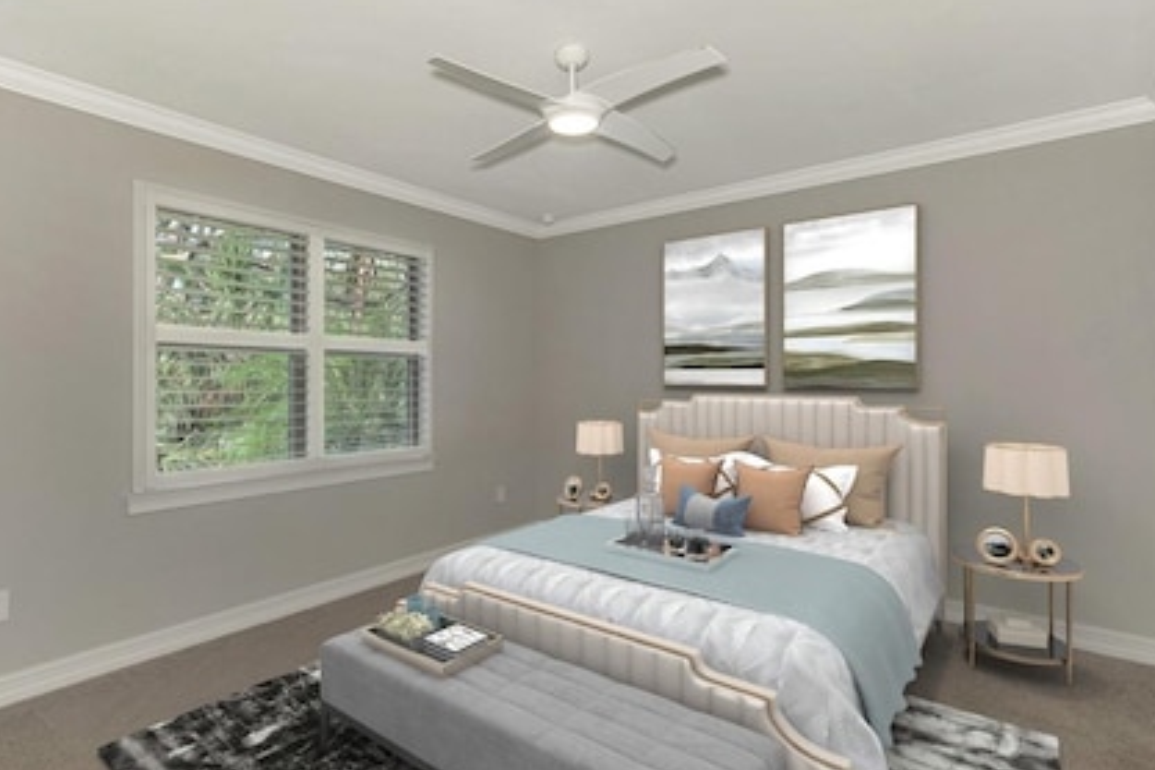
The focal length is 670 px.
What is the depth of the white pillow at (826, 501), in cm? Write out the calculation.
Edge pixels: (834, 464), (834, 530)
Real size: about 32.0 cm
Apparent size = 530 - 464 = 66 px
Depth = focal length * real size / apparent size = 670 * 32.0 / 66 = 324.8 cm
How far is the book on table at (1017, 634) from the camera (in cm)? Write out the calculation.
Edge pixels: (986, 628), (1047, 635)
Real size: about 28.3 cm
Apparent size = sqrt((1047 - 986)^2 + (635 - 628)^2) = 61 px
Depth = focal length * real size / apparent size = 670 * 28.3 / 61 = 310.8 cm
